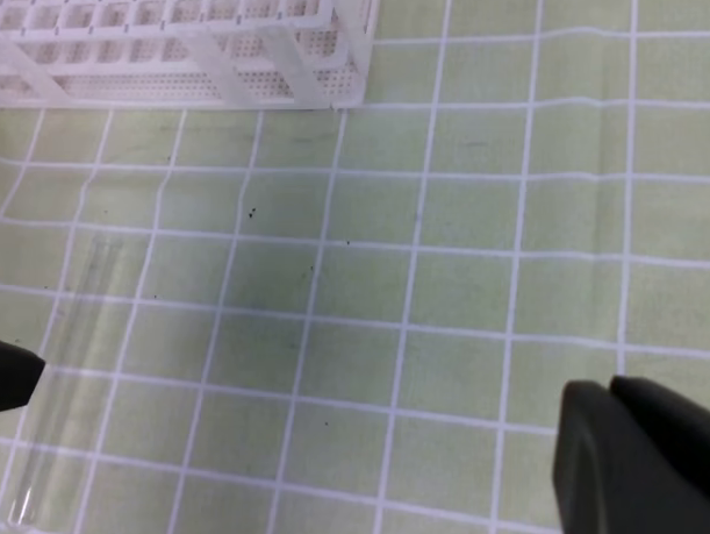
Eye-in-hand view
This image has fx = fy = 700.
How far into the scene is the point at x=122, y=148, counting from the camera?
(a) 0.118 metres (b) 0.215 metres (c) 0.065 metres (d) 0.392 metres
d

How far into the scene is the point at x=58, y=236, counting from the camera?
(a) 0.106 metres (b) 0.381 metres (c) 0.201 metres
b

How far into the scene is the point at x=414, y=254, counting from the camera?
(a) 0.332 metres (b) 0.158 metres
a

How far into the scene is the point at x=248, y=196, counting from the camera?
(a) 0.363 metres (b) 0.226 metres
a

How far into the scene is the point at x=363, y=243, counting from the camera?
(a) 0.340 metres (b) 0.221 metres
a

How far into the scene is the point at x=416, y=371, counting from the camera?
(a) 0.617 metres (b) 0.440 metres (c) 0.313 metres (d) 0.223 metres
c

